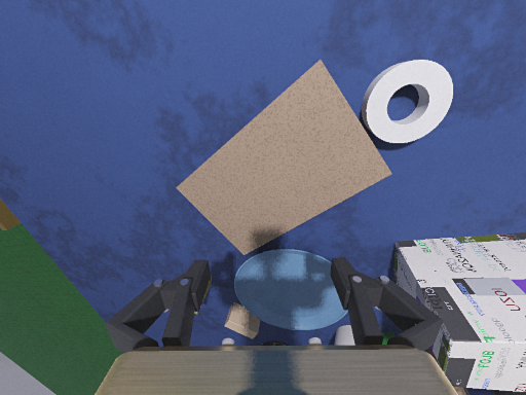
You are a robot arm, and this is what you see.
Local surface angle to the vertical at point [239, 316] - 0°
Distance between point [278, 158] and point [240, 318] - 28.1 cm
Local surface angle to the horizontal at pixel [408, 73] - 0°
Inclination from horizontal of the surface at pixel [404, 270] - 90°
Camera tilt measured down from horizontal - 60°
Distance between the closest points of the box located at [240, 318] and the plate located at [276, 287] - 0.6 cm
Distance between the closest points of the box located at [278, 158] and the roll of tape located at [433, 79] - 0.4 cm
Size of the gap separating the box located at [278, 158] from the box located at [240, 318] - 13.3 cm
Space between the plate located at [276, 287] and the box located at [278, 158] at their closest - 1.2 cm
